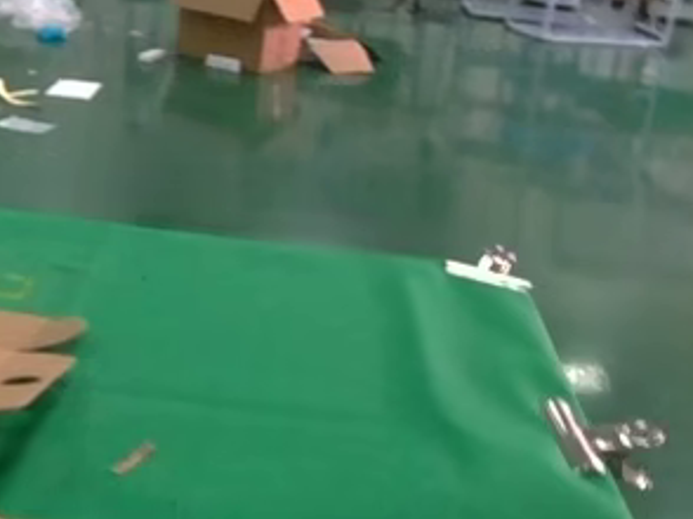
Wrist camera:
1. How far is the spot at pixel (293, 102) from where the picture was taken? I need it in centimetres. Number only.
407.8
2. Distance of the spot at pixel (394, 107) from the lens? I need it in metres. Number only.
4.156
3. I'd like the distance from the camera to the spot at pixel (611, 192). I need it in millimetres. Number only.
3523
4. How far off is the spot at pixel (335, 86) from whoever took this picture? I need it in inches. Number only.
173.1
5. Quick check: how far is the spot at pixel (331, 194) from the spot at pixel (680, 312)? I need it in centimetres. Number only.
113.0
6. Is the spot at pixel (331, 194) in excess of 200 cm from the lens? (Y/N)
Y
